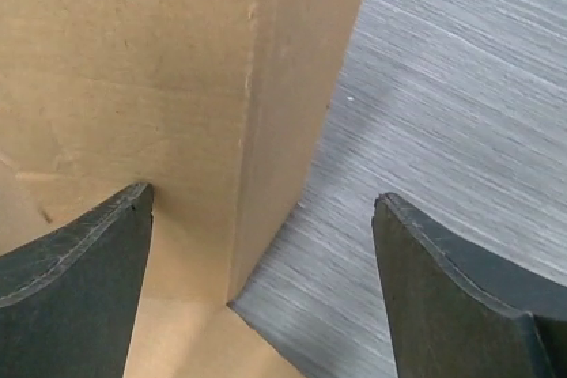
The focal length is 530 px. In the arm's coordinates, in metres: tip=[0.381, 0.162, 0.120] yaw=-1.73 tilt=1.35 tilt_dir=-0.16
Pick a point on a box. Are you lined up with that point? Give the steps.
Box: pixel (129, 11)
Going straight down, the gripper lands at: (261, 281)
Gap right in the image ≈ -0.023 m
Gap up in the image ≈ 0.013 m
Image right, in the arm's axes = (cos(yaw), sin(yaw)) = (cos(-1.73), sin(-1.73)) = (-0.159, -0.987)
Image up, in the arm's axes = (-sin(yaw), cos(yaw)) = (0.987, -0.159)
Move = gap right × image right + gap up × image up = -0.023 × (-0.159, -0.987) + 0.013 × (0.987, -0.159) = (0.016, 0.021) m
Goal = tip + move = (0.381, 0.162) + (0.016, 0.021) = (0.397, 0.183) m
Length of the move = √(0.016² + 0.021²) = 0.026 m
Lined up (within 0.02 m)? 0.026 ≥ 0.02, so no
